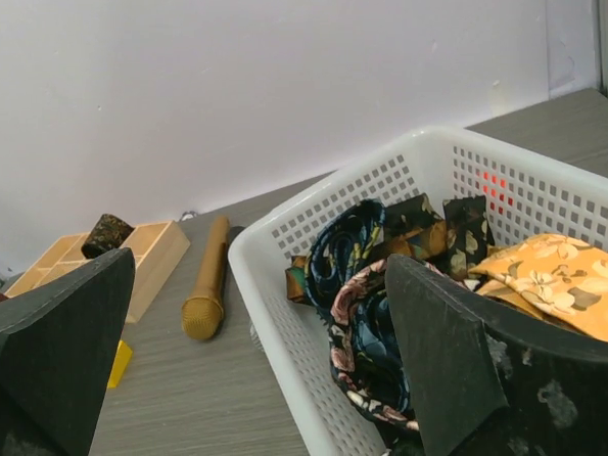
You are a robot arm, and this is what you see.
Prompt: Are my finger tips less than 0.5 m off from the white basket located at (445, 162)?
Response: yes

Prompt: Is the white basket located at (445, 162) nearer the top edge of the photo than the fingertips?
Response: yes

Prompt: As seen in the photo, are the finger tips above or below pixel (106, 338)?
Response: above

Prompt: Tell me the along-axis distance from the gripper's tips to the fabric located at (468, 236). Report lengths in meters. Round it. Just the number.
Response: 0.16

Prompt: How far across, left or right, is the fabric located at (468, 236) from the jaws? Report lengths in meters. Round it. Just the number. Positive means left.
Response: -0.19

